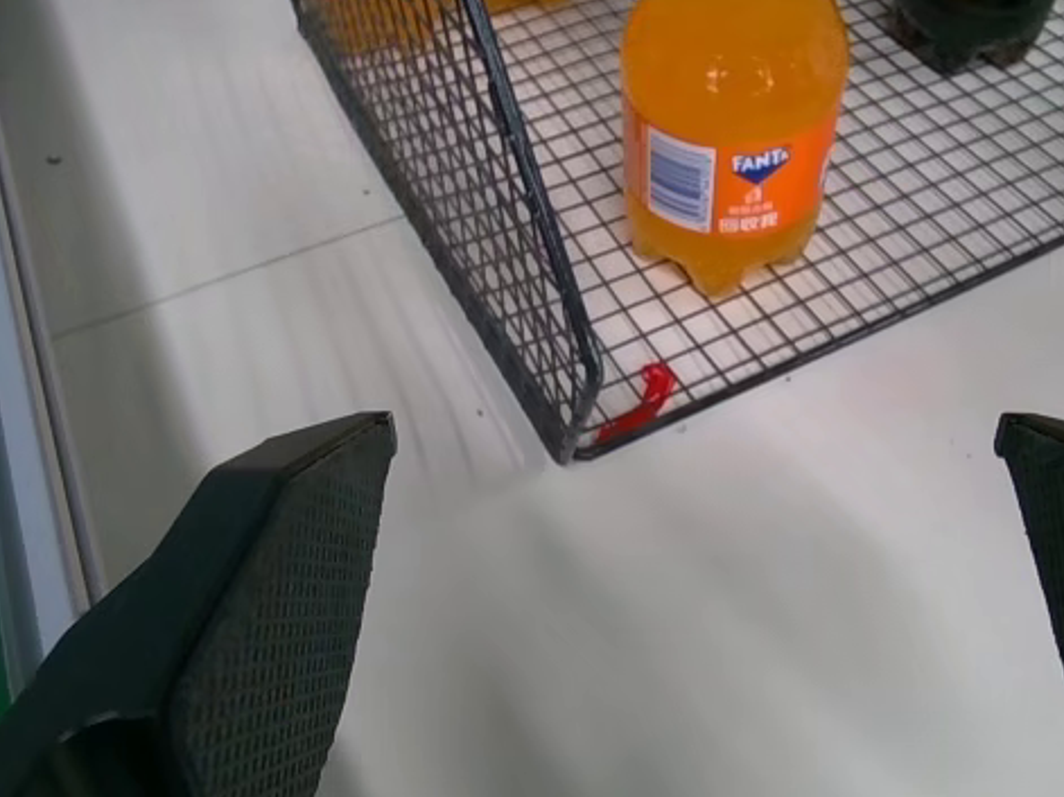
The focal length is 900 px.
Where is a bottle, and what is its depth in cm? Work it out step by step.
Location: (739, 48)
Endpoints: (622, 58), (850, 62)
Size in the image = √((850 - 622)² + (62 - 58)²) = 228 px
True size ≈ 6.1 cm
Depth = focal length × true size / size in the image = 900 × 6.1 / 228 = 24.1 cm
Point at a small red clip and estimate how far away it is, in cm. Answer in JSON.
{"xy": [656, 384], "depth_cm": 26.7}
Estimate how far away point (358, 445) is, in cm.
9.3
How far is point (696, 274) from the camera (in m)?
0.281
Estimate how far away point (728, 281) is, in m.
0.280
